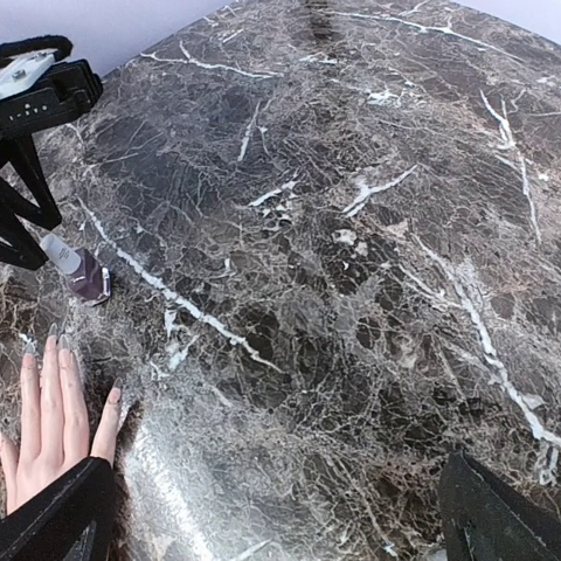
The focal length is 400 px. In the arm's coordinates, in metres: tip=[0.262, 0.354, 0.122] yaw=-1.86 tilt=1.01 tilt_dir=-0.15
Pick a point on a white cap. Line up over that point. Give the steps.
White cap: pixel (67, 260)
Going straight down, the gripper lands at: (325, 493)
Offset right in the picture ≈ -0.163 m
Offset up in the picture ≈ 0.141 m
Picture right, in the arm's axes = (cos(yaw), sin(yaw)) = (cos(-1.86), sin(-1.86)) = (-0.285, -0.958)
Picture up, in the arm's axes = (-sin(yaw), cos(yaw)) = (0.958, -0.285)
Move = offset right · picture right + offset up · picture up = -0.163 · (-0.285, -0.958) + 0.141 · (0.958, -0.285) = (0.182, 0.116) m
Target = tip + move = (0.262, 0.354) + (0.182, 0.116) = (0.444, 0.470) m
Distance to move = √(0.182² + 0.116²) = 0.216 m
Lined up to begin with (within 0.02 m)? 0.216 ≥ 0.02, so no
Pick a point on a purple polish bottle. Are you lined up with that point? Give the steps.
Purple polish bottle: pixel (88, 279)
Going straight down, the gripper lands at: (325, 493)
Offset right in the picture ≈ -0.158 m
Offset up in the picture ≈ 0.137 m
Picture right, in the arm's axes = (cos(yaw), sin(yaw)) = (cos(-1.86), sin(-1.86)) = (-0.285, -0.958)
Picture up, in the arm's axes = (-sin(yaw), cos(yaw)) = (0.958, -0.285)
Move = offset right · picture right + offset up · picture up = -0.158 · (-0.285, -0.958) + 0.137 · (0.958, -0.285) = (0.176, 0.112) m
Target = tip + move = (0.262, 0.354) + (0.176, 0.112) = (0.438, 0.466) m
Distance to move = √(0.176² + 0.112²) = 0.209 m
Lined up (within 0.02 m)? 0.209 ≥ 0.02, so no
